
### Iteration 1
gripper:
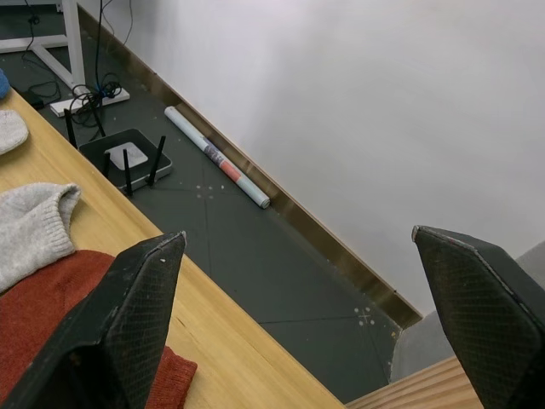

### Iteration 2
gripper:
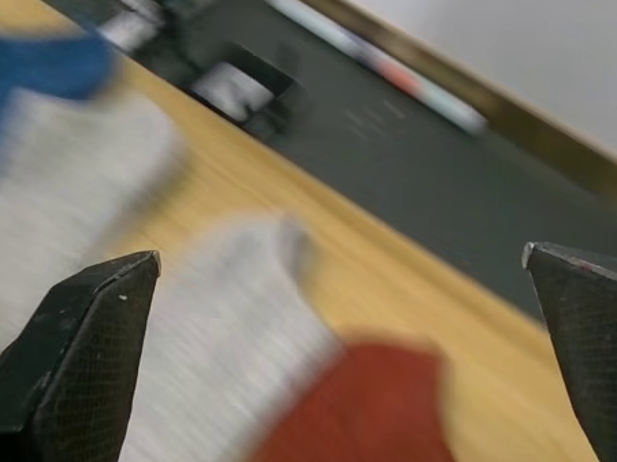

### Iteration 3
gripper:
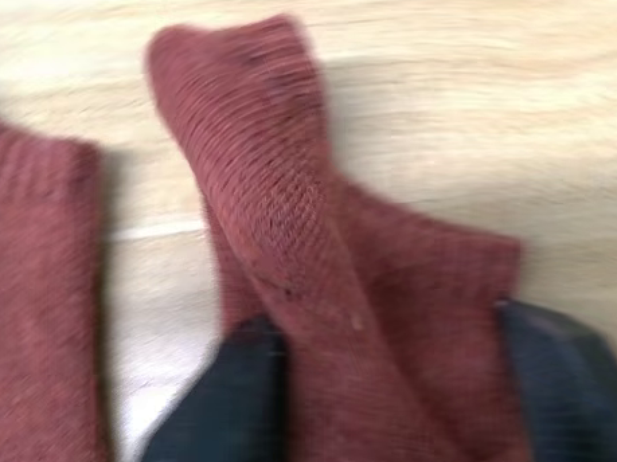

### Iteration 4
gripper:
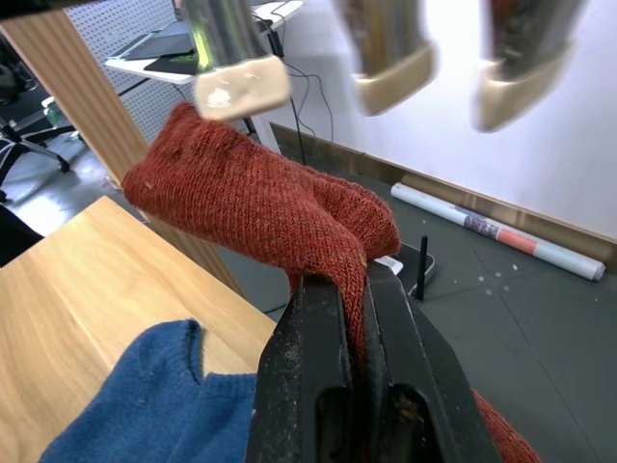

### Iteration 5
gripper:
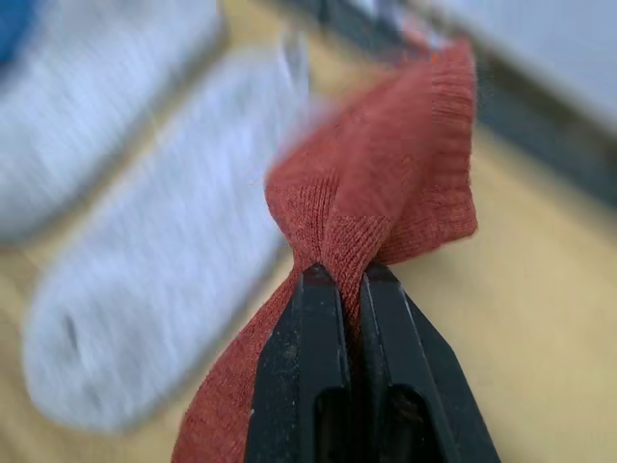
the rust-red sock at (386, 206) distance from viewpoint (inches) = 3.6
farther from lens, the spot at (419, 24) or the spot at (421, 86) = spot at (419, 24)
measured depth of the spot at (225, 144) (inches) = 7.5
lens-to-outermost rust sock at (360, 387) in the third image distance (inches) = 3.2
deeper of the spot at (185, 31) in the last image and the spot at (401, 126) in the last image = spot at (185, 31) in the last image
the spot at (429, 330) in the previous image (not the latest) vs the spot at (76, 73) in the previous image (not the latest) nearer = spot at (429, 330) in the previous image (not the latest)
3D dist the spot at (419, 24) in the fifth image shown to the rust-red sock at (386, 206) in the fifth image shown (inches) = 6.1
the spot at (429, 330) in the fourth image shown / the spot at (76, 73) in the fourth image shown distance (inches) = 13.6
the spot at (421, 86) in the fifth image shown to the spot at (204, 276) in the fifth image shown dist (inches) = 4.9
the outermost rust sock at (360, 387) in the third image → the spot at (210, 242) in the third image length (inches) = 1.8
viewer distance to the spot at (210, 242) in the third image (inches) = 4.4
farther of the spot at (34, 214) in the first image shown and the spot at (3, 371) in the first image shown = spot at (34, 214) in the first image shown
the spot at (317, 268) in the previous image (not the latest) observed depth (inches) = 3.1
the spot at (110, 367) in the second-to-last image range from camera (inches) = 11.0
